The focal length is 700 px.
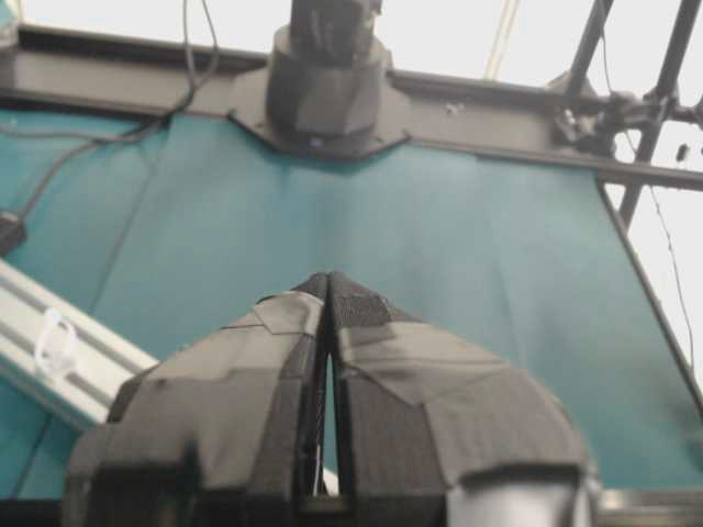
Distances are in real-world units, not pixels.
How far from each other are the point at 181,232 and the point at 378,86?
0.24 metres

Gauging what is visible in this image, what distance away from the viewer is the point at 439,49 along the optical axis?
119.2 cm

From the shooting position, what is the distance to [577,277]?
0.63 metres

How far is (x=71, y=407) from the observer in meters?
0.43

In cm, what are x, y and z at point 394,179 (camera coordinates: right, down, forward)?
(5.7, -8.0, 70.5)

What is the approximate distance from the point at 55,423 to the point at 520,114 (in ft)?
1.93

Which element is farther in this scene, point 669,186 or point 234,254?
point 669,186

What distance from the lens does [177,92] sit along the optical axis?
750 mm

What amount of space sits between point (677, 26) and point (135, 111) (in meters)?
0.55

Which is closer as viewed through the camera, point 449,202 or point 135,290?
point 135,290

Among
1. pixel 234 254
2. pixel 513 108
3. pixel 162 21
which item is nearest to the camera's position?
pixel 234 254

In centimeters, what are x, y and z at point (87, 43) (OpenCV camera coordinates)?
(-28.7, -24.7, 79.9)

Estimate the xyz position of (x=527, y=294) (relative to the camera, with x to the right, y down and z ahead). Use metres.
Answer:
(0.165, 0.031, 0.608)

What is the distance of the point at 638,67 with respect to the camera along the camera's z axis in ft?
2.79

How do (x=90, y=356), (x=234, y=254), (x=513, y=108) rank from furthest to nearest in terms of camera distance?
1. (x=513, y=108)
2. (x=234, y=254)
3. (x=90, y=356)

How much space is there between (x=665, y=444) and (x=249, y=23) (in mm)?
884

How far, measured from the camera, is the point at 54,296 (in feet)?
1.57

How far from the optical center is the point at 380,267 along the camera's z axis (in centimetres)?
61.0

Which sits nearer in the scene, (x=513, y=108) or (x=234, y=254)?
(x=234, y=254)

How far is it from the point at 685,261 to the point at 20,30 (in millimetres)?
762

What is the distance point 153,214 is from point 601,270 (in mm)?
409

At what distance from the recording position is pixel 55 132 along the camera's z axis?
0.68 metres

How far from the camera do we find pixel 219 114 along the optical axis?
0.72 meters
